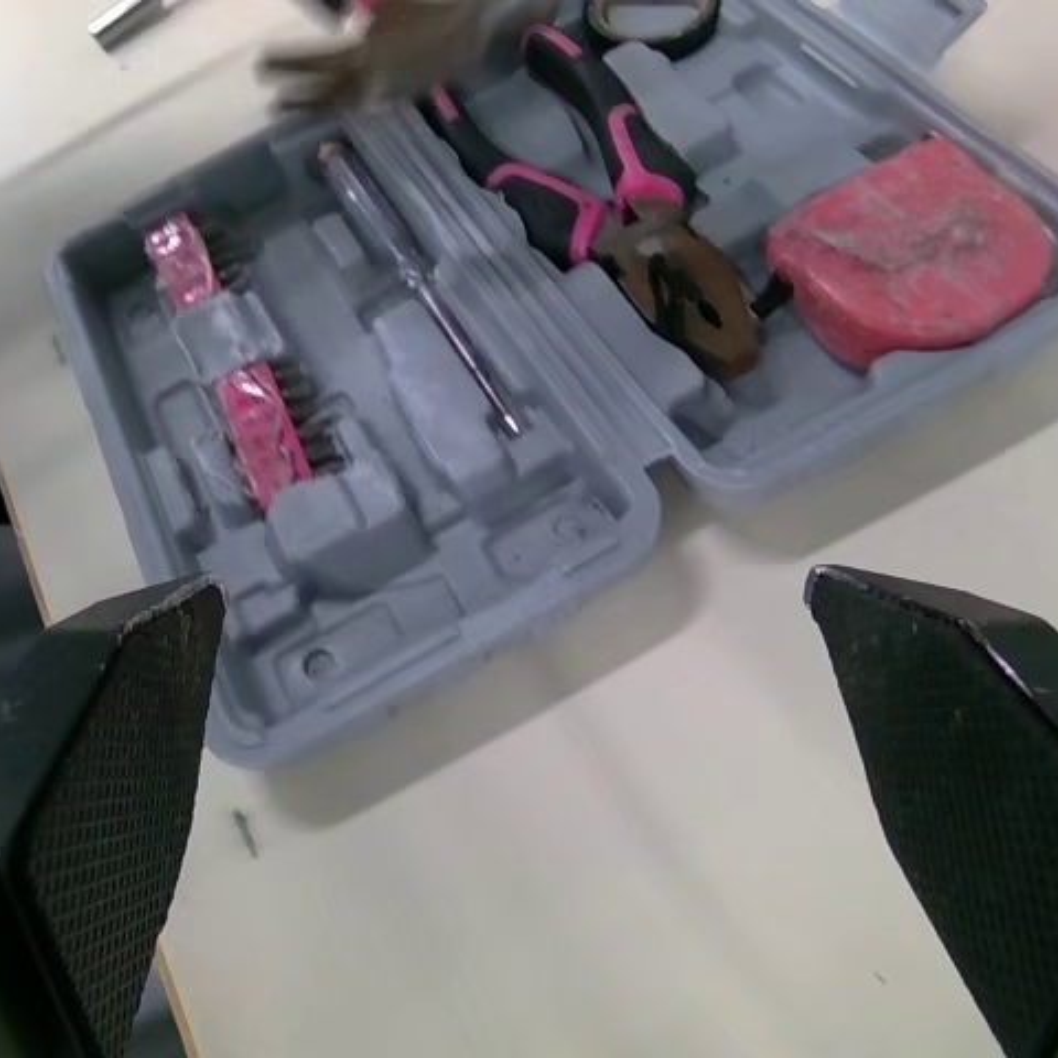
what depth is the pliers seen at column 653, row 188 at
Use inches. 9.5in
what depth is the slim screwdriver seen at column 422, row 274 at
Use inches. 9.9in
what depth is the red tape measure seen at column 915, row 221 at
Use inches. 8.5in
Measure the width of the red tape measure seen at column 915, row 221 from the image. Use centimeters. 6.0cm
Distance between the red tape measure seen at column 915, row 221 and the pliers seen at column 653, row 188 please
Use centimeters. 6.8cm
